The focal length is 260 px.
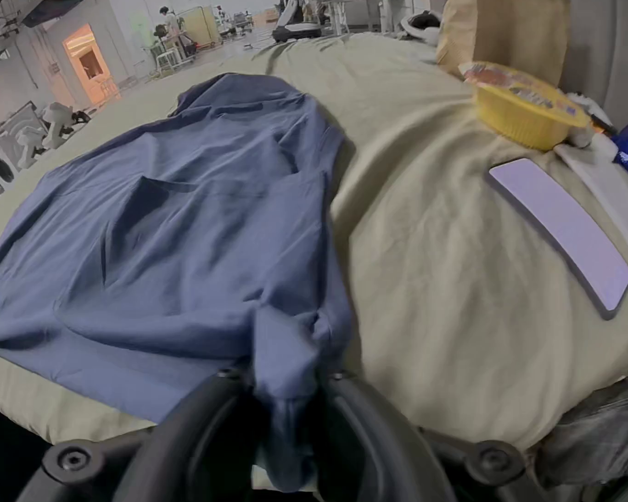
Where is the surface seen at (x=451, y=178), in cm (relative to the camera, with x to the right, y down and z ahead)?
(11.6, -6.0, 19.6)

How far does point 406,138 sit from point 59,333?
1.175ft

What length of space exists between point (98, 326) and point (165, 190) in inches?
5.69

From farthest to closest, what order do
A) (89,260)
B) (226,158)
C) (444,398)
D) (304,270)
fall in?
(226,158) → (89,260) → (304,270) → (444,398)

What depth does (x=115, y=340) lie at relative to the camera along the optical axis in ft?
0.415

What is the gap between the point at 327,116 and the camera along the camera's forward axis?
0.285 meters

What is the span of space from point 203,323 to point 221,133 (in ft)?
0.853

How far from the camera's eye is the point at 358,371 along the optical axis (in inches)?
4.56

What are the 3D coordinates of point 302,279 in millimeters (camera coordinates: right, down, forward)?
(-6, 15, 139)

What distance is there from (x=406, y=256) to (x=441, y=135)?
170 mm

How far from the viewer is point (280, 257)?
0.486 feet

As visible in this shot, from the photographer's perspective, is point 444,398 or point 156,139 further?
point 156,139

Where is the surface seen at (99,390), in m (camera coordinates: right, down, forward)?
(-0.130, 0.088, 0.108)

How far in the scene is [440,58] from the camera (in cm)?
38.0

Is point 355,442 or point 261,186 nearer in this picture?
point 355,442

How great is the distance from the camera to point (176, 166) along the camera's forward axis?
0.251m

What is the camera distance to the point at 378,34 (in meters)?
0.722

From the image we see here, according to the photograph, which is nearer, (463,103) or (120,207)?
(120,207)

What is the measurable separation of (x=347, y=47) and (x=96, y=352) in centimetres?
80.7

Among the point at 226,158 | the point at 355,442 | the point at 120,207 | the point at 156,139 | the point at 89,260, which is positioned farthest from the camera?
the point at 156,139

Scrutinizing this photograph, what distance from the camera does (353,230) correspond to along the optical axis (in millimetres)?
171

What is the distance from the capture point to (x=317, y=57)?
1.680ft

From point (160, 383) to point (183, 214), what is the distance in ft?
0.438
